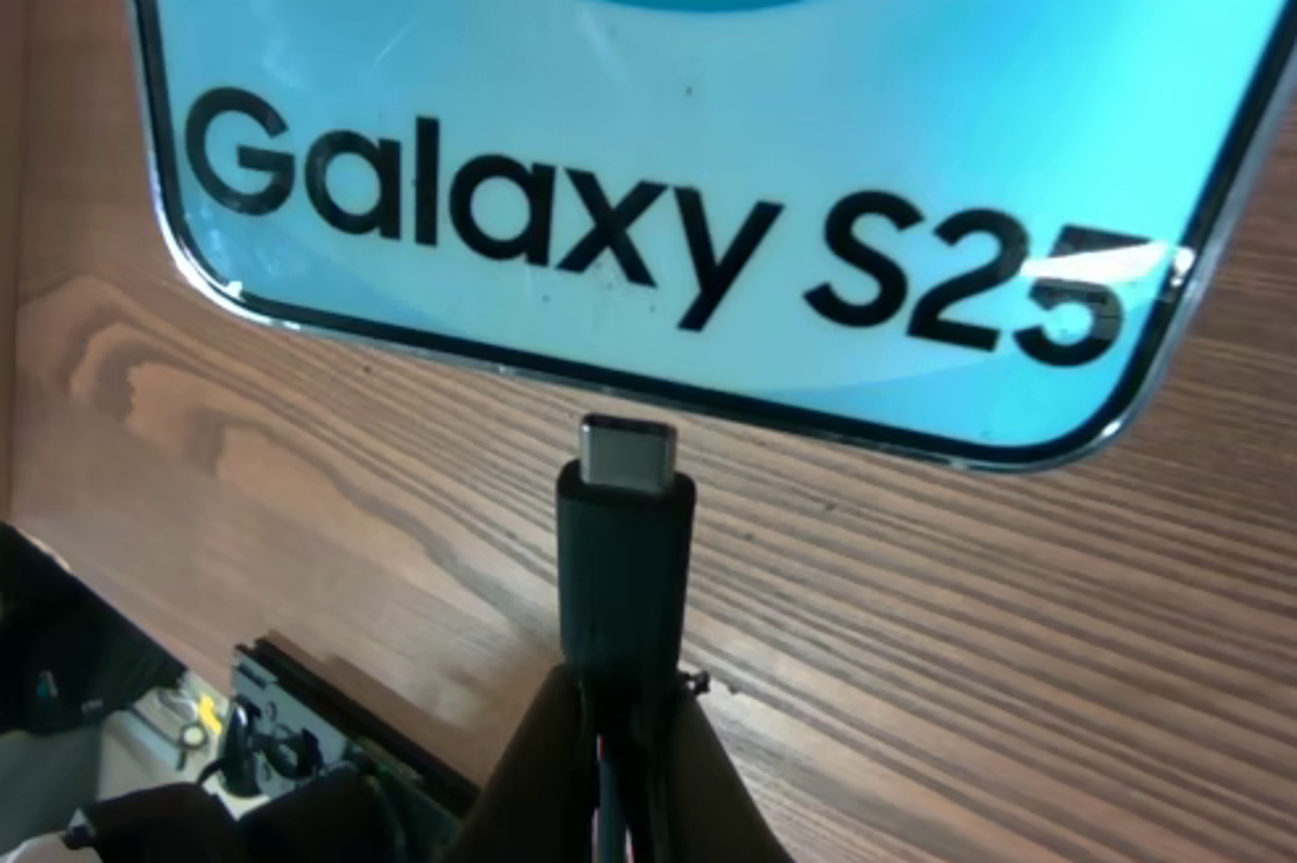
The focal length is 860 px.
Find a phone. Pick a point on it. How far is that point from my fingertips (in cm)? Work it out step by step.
Where the fingertips would meet: at (615, 703), depth ≈ 9.5 cm
Phone: at (787, 172), depth ≈ 5.0 cm
Ahead = object depth − fingertip depth = 5.0 − 9.5 = -4.5 cm
Right of the fingertips ≈ 1.0 cm
Down from the fingertips ≈ -4.8 cm
Straight-line distance = √(ahead² + right² + down²) = √((-4.5)² + 1.0² + (-4.8)²) = 6.7 cm
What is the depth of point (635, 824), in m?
0.087
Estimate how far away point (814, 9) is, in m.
0.047
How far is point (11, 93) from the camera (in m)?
0.682
